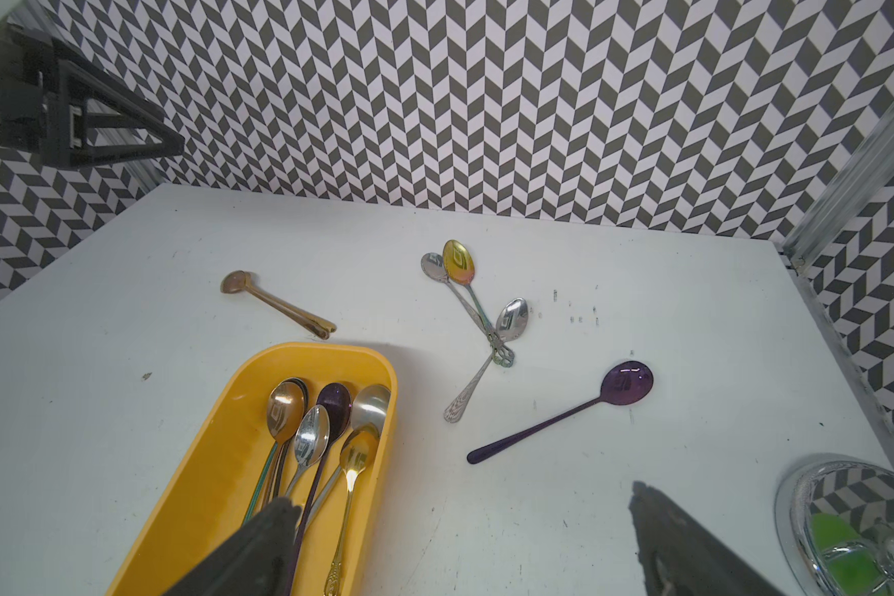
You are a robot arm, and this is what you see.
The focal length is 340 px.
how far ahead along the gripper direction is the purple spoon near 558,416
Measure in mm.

210

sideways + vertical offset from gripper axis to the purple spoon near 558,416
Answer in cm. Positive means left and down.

-12.2, 16.4

